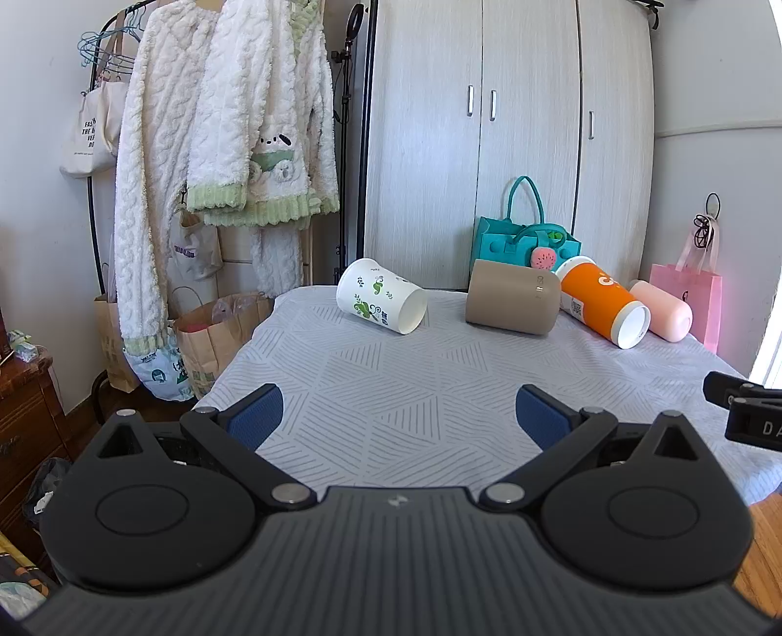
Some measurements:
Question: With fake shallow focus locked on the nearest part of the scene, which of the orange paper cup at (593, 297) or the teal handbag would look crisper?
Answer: the orange paper cup

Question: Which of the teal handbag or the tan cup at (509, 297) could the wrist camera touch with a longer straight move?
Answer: the teal handbag

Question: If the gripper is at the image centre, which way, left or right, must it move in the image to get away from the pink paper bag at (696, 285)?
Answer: left

